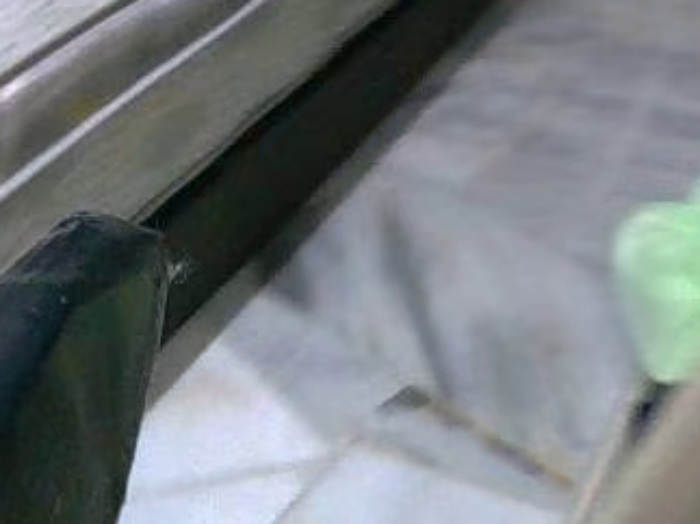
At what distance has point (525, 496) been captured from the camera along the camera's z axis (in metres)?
0.898

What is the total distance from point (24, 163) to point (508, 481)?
55.5cm

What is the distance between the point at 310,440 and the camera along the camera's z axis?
0.930 metres

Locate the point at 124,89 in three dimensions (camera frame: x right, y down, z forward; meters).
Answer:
(-0.188, -0.144, 0.736)

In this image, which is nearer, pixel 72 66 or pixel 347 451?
pixel 72 66

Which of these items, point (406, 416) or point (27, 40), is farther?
point (406, 416)

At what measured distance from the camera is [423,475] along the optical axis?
910mm

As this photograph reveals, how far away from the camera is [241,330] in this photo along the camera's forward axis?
1007mm

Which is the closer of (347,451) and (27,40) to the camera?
(27,40)

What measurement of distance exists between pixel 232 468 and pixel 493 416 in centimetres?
27.6

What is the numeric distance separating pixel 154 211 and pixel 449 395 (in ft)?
1.209

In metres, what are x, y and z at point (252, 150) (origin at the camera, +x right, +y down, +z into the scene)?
(-0.104, -0.120, 0.948)

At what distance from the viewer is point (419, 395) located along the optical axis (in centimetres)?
96.4

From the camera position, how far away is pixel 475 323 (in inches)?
40.28

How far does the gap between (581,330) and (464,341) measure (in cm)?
13.9

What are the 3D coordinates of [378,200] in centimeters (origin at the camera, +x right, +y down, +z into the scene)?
(3.7, -8.0, 113.9)

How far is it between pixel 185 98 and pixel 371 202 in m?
0.388

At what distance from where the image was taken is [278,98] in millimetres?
952

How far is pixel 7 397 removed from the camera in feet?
0.218

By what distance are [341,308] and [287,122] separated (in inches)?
8.78

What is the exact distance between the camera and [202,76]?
2.649 ft
